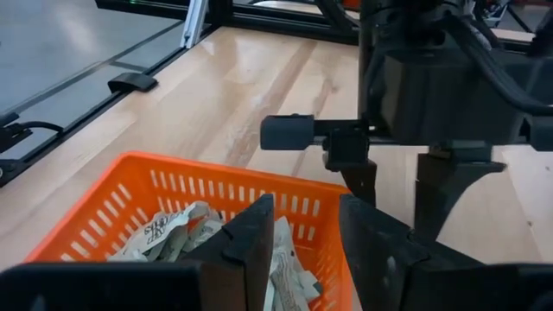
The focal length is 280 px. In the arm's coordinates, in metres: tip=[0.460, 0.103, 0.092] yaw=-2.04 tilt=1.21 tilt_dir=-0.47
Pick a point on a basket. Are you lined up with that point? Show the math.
Basket: at (149, 184)
Going straight down, the gripper lands at: (295, 284)
Gap right in the image ≈ -0.101 m
Gap up in the image ≈ 0.066 m
Image right, in the arm's axes = (cos(yaw), sin(yaw)) = (cos(-2.04), sin(-2.04)) = (-0.452, -0.892)
Image up, in the arm's axes = (-sin(yaw), cos(yaw)) = (0.892, -0.452)
Move = gap right × image right + gap up × image up = -0.101 × (-0.452, -0.892) + 0.066 × (0.892, -0.452) = (0.105, 0.060) m
Target = tip + move = (0.460, 0.103) + (0.105, 0.060) = (0.565, 0.163) m
Length of the move = √(0.105² + 0.060²) = 0.121 m
Lined up (within 0.02 m)? 0.121 ≥ 0.02, so no
